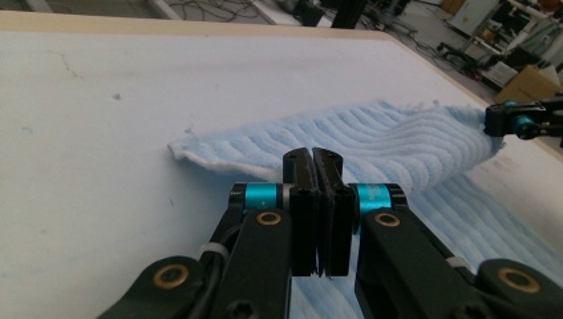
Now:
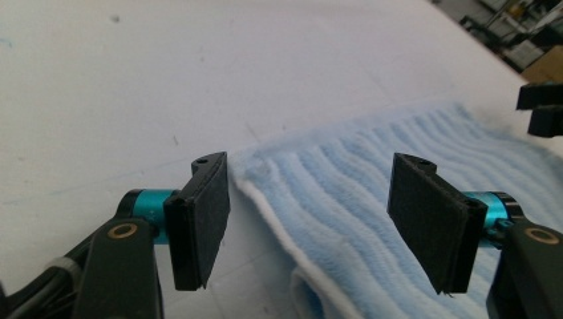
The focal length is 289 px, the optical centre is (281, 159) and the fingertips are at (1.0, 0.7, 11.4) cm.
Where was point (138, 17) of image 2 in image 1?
[136, 93]
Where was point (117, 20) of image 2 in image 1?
[118, 98]
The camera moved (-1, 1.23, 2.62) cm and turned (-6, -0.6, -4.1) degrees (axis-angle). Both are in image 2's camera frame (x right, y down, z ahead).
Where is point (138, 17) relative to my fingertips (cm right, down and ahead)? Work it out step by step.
Match in image 1: (136, 93)
Lens distortion: small
With the camera's turn undone = (136, 93) rotated by (6, 0.6, 4.1) degrees = (142, 50)
Parallax in y = 50 - 17 = 33 px
Pixels from centre = 50 - 159 = -109 px
Depth = (focal length * move down - pixels from centre * move ahead) / parallax = (289 * 1.23 - (-109) * 2.62) / 33 = (355.47 - (-285.58)) / 33 = 641.05 / 33 = 19.4 cm
Right of the camera = (x - centre x) * depth / focal length = (138 - 281) * 19.4 / 289 = -9.6 cm
Down from the camera = (y - centre y) * depth / focal length = (17 - 159) * 19.4 / 289 = -9.5 cm
From the fingertips = (right, down, depth) - fingertips = (-9.6, -9.5, 19.4) - (1.0, 0.7, 11.4) = (-10.6, -10.2, 8.0) cm
Is that point where the fingertips would close? no
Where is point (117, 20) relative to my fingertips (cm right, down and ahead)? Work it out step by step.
Match in image 1: (118, 98)
Lens distortion: small
With the camera's turn undone = (118, 98) rotated by (6, 0.6, 4.1) degrees = (123, 54)
Parallax in y = 54 - 20 = 34 px
Pixels from centre = 54 - 159 = -105 px
Depth = (focal length * move down - pixels from centre * move ahead) / parallax = (289 * 1.23 - (-105) * 2.62) / 34 = (355.47 - (-275.1)) / 34 = 630.57 / 34 = 18.5 cm
Right of the camera = (x - centre x) * depth / focal length = (117 - 281) * 18.5 / 289 = -10.5 cm
Down from the camera = (y - centre y) * depth / focal length = (20 - 159) * 18.5 / 289 = -8.9 cm
From the fingertips = (right, down, depth) - fingertips = (-10.5, -8.9, 18.5) - (1.0, 0.7, 11.4) = (-11.5, -9.6, 7.1) cm
Is that point where the fingertips would close? no
